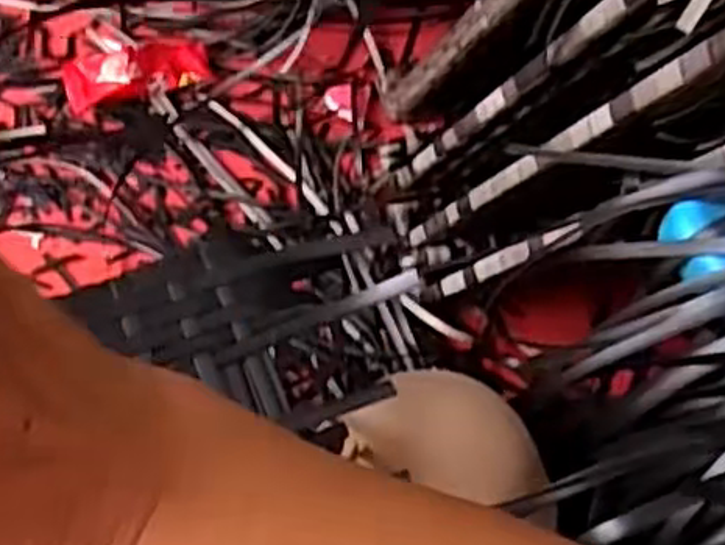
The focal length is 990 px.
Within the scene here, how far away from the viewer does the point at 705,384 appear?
0.55 m

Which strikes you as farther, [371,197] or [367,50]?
[367,50]

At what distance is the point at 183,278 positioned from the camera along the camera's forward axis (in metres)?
0.47

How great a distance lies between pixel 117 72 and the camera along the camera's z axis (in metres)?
1.21

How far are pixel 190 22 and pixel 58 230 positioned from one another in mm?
386

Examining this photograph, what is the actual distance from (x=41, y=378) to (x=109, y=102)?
106.3 cm

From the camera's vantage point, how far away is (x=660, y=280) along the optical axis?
59.1 centimetres

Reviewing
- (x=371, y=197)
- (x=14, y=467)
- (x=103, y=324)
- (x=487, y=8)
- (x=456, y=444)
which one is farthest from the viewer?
(x=371, y=197)

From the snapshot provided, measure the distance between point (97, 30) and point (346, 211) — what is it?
44.1 centimetres

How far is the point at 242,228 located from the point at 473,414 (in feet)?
2.11

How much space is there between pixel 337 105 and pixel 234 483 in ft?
3.48

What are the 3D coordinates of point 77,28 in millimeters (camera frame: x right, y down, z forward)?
(-385, -330, 1296)

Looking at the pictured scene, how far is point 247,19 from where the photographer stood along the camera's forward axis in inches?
52.43

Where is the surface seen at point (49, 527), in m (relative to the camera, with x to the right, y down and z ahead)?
(-0.068, 0.055, 0.210)

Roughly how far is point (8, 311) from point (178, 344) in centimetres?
25.7

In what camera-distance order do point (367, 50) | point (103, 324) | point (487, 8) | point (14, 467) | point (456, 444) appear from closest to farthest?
point (14, 467)
point (103, 324)
point (456, 444)
point (487, 8)
point (367, 50)

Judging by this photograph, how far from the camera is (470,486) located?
54.2 cm

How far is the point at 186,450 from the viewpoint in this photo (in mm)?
236

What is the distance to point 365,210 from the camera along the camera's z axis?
1181mm

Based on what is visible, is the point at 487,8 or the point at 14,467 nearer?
the point at 14,467

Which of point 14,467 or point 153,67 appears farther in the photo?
point 153,67

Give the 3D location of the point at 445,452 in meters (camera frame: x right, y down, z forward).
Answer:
(0.042, 0.095, 0.544)

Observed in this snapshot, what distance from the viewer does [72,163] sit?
1.17 metres
